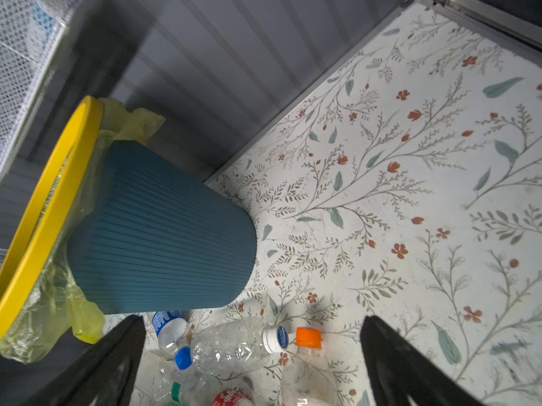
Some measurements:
<question>what depth is the spot at pixel <336, 388> at</question>
<answer>Approx. 0.28 m.</answer>
<question>Give the pixel coordinates of the bin.</question>
<answer><157, 232></answer>
<question>how far away is the spot at pixel <517, 237> from the camera in this shot</question>
<answer>Approx. 0.23 m.</answer>
